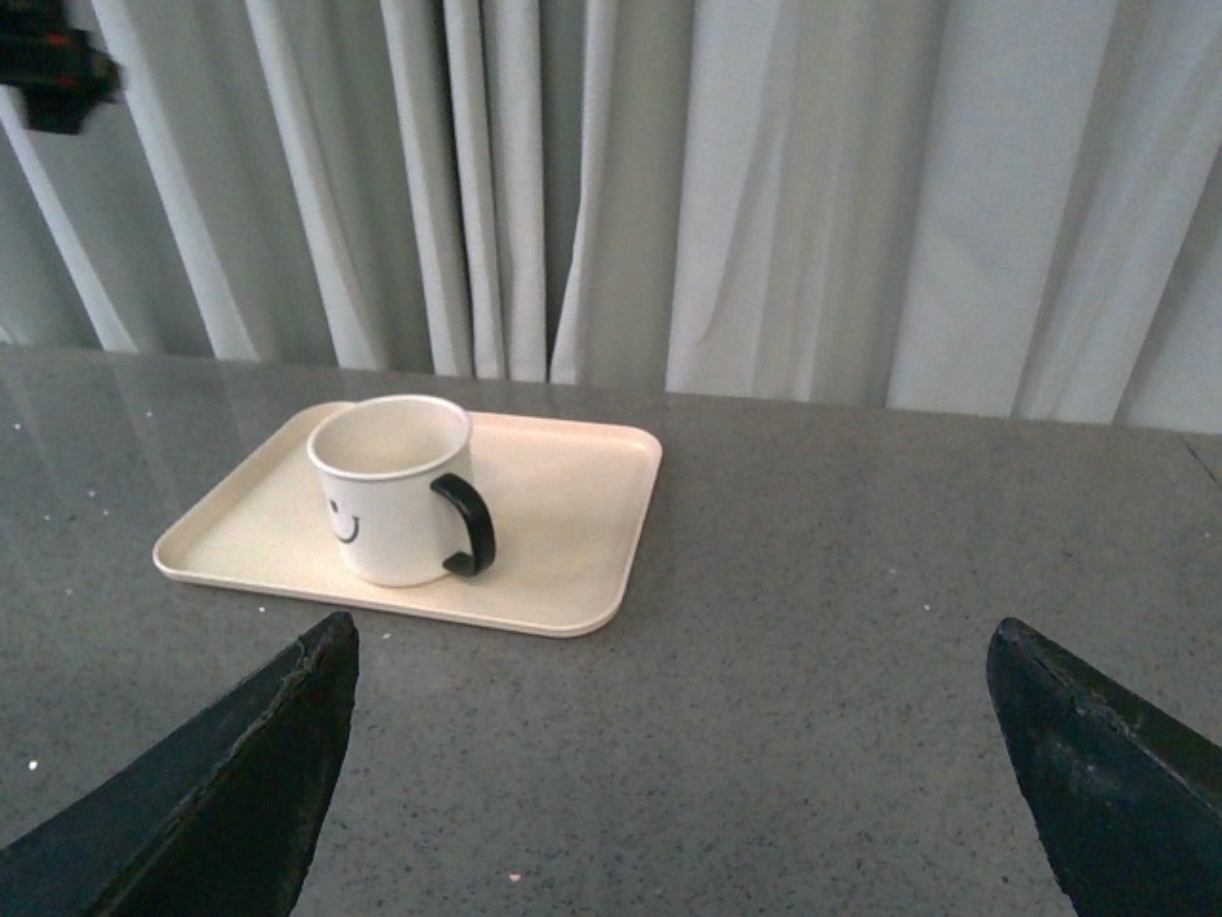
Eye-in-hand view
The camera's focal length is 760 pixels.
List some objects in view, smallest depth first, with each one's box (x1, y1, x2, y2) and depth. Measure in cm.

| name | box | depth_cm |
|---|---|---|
| white mug | [307, 395, 496, 586] | 42.5 |
| white curtain | [0, 0, 1222, 432] | 53.1 |
| beige tray | [153, 403, 663, 638] | 54.1 |

